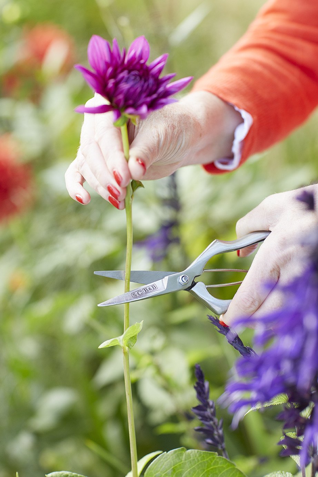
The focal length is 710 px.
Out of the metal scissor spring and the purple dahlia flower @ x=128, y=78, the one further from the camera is the metal scissor spring.
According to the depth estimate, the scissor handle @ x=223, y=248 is 59 cm from the camera.
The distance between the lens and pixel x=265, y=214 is 57 cm.
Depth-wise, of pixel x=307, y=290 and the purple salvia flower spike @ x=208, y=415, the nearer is pixel x=307, y=290.
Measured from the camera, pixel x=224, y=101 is 74 cm away.
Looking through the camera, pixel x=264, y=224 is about 57 cm away.
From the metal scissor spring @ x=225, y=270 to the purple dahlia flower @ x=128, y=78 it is 19 cm.
